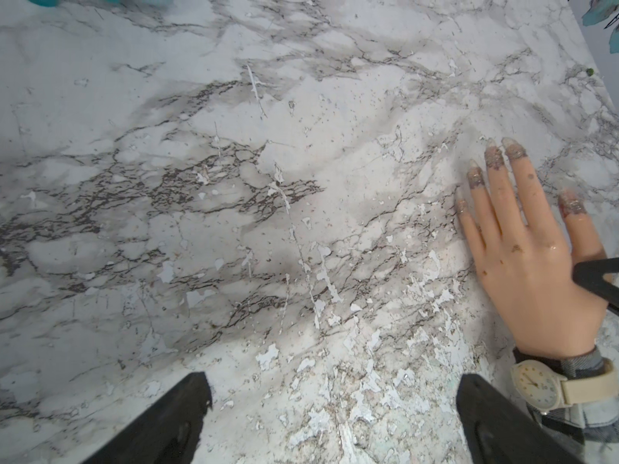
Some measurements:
larger camera distance the spot at pixel [574, 137] or the spot at pixel [505, 331]	spot at pixel [574, 137]
deeper of the spot at pixel [408, 196] and the spot at pixel [578, 112]	spot at pixel [578, 112]
the spot at pixel [525, 59] z distance from camera (inches)	13.5
the spot at pixel [365, 325] distance to camera (inches)	8.0
the spot at pixel [252, 431] observed depth (inches)	6.6
